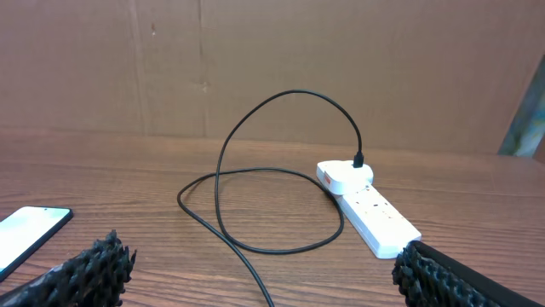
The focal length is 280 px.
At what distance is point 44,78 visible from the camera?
0.613m

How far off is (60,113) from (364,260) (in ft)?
2.363

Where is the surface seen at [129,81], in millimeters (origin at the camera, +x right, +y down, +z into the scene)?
(-307, -155, 602)

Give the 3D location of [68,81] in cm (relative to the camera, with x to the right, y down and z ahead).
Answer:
(-45.0, -15.8, 61.2)

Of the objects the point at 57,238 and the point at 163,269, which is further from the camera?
the point at 57,238

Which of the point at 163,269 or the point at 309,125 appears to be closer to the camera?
the point at 163,269

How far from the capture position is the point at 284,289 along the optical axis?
286 millimetres

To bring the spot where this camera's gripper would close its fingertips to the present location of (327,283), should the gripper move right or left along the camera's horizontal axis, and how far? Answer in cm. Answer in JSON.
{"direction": "right", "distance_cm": 6.1}

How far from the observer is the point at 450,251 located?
13.43 inches

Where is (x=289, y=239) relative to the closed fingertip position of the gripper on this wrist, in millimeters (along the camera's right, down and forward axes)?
(24, 76, 258)

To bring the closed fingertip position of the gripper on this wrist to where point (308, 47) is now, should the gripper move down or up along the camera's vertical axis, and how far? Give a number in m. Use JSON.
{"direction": "up", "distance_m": 0.243}

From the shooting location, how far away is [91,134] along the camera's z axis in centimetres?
63.4

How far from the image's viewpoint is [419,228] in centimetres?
37.7

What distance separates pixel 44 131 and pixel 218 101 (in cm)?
42.0

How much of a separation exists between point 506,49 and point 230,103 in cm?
55.0

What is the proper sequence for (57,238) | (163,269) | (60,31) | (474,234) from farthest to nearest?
(60,31), (474,234), (57,238), (163,269)

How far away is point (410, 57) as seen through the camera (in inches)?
21.28

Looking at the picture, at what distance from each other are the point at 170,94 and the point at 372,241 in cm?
49.9

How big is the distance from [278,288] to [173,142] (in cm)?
42.2

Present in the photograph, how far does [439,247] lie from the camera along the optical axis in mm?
345

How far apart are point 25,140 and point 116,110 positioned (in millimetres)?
195

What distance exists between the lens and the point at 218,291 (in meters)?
0.283

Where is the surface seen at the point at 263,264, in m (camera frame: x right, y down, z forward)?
(-0.007, 0.128, 0.315)

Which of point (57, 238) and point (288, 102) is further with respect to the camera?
point (288, 102)

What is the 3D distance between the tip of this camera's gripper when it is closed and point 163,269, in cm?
25.8

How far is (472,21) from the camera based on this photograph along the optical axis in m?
0.506

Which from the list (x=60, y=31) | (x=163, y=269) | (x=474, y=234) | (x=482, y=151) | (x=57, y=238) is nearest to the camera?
(x=163, y=269)
